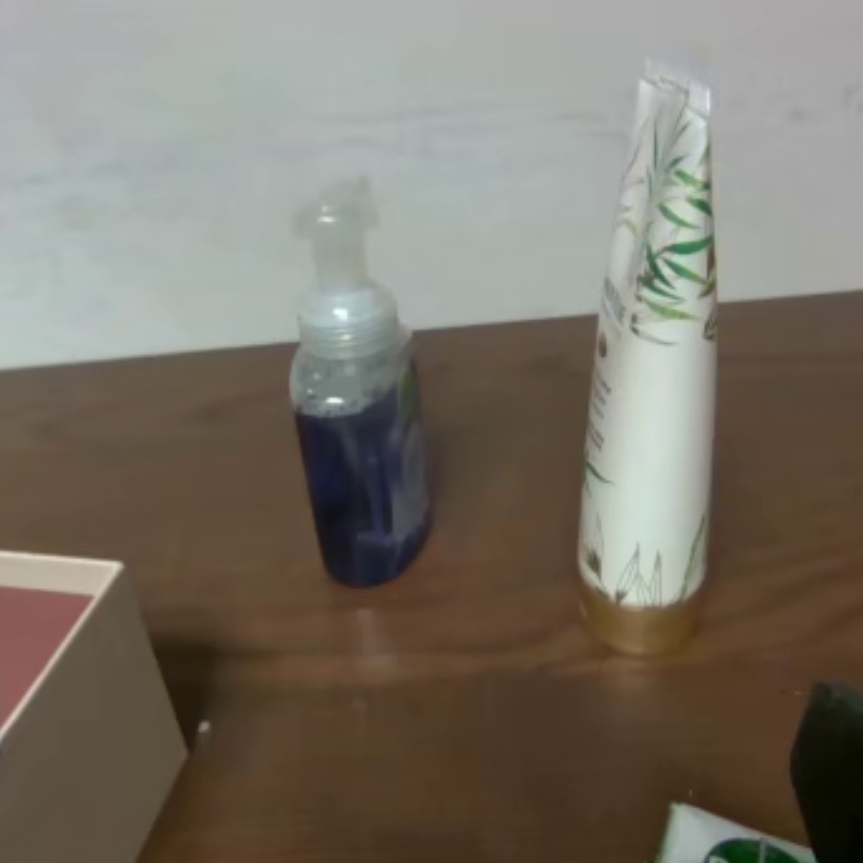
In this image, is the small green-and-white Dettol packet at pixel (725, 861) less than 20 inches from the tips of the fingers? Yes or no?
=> Yes.
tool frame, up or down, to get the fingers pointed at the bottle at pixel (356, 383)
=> Down.
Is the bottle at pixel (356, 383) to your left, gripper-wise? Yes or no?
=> Yes.
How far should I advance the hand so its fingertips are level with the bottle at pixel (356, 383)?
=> 235 millimeters.
